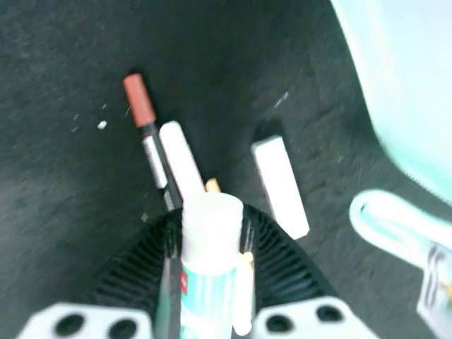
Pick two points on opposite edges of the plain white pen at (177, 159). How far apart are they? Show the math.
True size ≈ 1.5 cm
Edges: (169, 163), (192, 154)
Size in pixels = √((192 − 169)² + (163 − 154)²) = 25 px
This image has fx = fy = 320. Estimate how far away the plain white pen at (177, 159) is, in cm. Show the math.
Depth = focal length × true size / size in pixels = 320 × 1.5 / 25 = 19.2 cm
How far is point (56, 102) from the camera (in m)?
0.183
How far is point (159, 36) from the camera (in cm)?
18.5
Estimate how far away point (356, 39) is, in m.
0.200
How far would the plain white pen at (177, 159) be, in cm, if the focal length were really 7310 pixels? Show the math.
Depth = focal length × true size / size in pixels = 7310 × 1.5 / 25 = 438.6 cm
